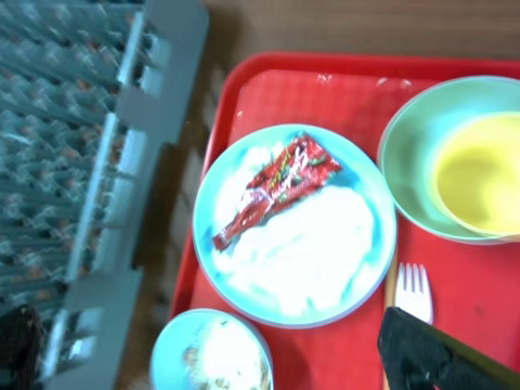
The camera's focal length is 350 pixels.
what's the forward distance to the plate @ [359, 177] from the fingertips along the gripper's pointing direction
Spell it out.
Answer: Two hundred eight millimetres
To get the tool pointing straight at the green bowl @ [467, 98], which way do I go and by how much? Spell it out.
Answer: One hundred ninety-four millimetres to the right / twenty-eight millimetres up
Does the end effector need a leftward or rightward shift to align with the yellow cup @ [506, 137]?
Answer: Right
For alignment with the plate @ [359, 177], would you move the gripper left or right?
Answer: Right
